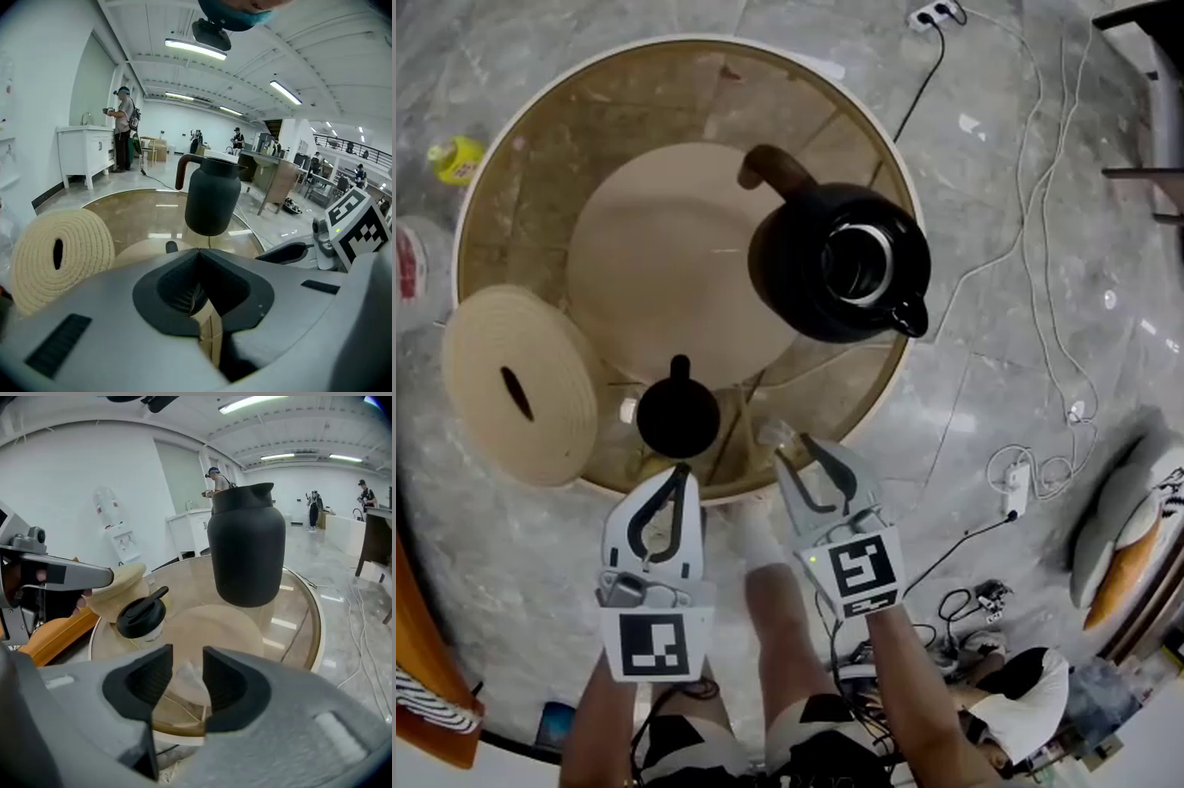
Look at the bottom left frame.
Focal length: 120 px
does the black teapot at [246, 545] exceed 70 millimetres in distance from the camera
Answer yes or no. Yes
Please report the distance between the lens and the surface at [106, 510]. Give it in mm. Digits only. 893
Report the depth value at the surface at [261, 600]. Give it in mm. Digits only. 189
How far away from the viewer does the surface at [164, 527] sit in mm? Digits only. 1722
